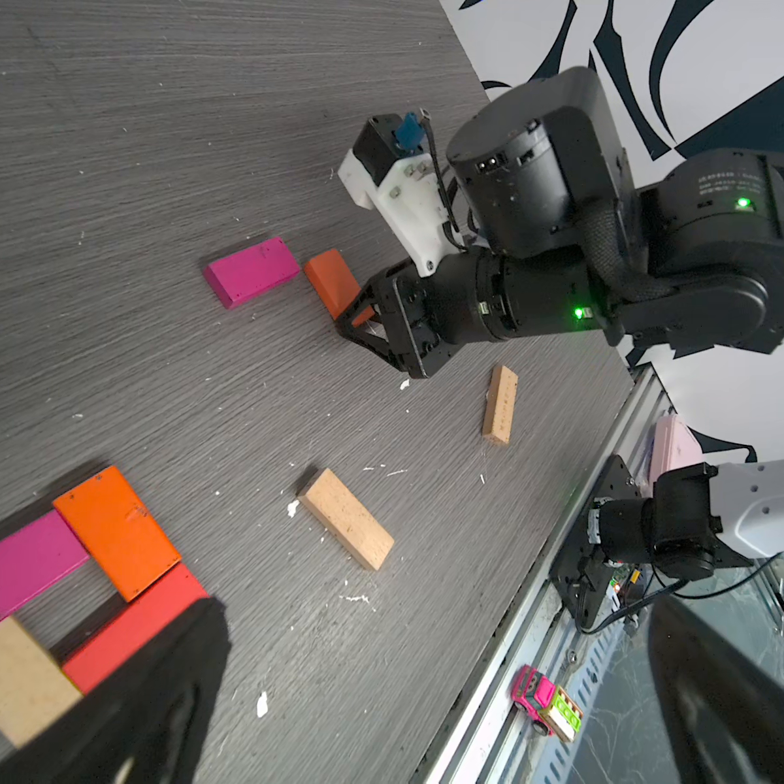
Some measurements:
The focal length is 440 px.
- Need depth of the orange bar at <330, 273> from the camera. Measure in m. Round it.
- 0.35 meters
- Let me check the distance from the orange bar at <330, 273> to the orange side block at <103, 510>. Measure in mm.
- 211 millimeters
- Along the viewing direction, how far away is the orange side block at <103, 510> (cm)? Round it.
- 22 centimeters
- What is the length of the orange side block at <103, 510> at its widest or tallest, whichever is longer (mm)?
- 59 millimeters
